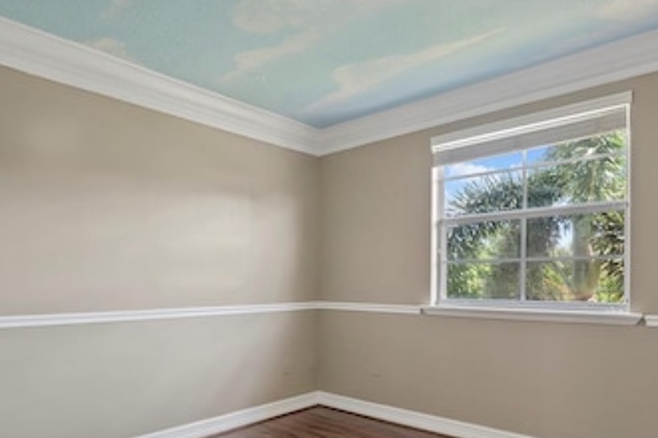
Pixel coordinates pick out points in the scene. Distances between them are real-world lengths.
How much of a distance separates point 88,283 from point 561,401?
10.3 feet

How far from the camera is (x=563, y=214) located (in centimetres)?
355

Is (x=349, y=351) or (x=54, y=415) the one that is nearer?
(x=54, y=415)

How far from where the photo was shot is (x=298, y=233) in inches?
176

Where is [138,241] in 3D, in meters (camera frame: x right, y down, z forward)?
(-1.31, 0.16, 3.13)

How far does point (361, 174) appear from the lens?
449cm

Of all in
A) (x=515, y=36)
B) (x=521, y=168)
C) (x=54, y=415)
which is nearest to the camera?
(x=54, y=415)

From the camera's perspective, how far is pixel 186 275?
3.42 metres

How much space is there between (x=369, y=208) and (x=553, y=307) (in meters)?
1.63

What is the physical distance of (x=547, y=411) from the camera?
3332mm

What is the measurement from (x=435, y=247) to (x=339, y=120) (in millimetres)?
1391

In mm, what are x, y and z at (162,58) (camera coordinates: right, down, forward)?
(-1057, -979, 3029)

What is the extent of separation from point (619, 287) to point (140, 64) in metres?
3.32

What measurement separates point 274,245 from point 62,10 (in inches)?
93.4

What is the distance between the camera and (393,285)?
417 centimetres

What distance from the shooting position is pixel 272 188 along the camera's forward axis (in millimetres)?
4269

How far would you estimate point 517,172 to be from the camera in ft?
12.4

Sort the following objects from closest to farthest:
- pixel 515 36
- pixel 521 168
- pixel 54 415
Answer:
pixel 54 415, pixel 515 36, pixel 521 168

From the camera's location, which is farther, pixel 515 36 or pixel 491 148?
pixel 491 148

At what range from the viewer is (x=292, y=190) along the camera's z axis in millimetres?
4470

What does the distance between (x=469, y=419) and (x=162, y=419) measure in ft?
7.39

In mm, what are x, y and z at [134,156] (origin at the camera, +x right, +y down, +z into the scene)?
(-1329, -415, 3173)
